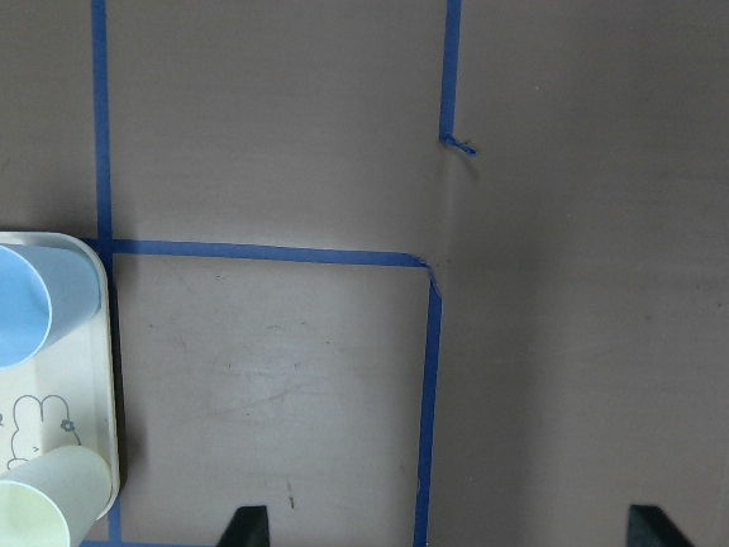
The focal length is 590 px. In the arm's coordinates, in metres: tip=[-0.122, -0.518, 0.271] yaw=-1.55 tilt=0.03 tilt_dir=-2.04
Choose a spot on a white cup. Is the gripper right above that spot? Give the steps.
White cup: pixel (46, 532)
Where the gripper would land: (417, 335)
Offset right in the picture ≈ -0.279 m
Offset up in the picture ≈ -0.135 m
Picture right, in the arm's axes = (cos(yaw), sin(yaw)) = (cos(-1.55), sin(-1.55)) = (0.021, -1.000)
Picture up, in the arm's axes = (-sin(yaw), cos(yaw)) = (1.000, 0.021)
Move = offset right × picture right + offset up × picture up = -0.279 × (0.021, -1.000) + (-0.135) × (1.000, 0.021) = (-0.141, 0.276) m
Target = tip + move = (-0.122, -0.518) + (-0.141, 0.276) = (-0.263, -0.242) m
Length of the move = √((-0.141)² + 0.276²) = 0.310 m
Lined up (within 0.02 m)? 0.310 ≥ 0.02, so no
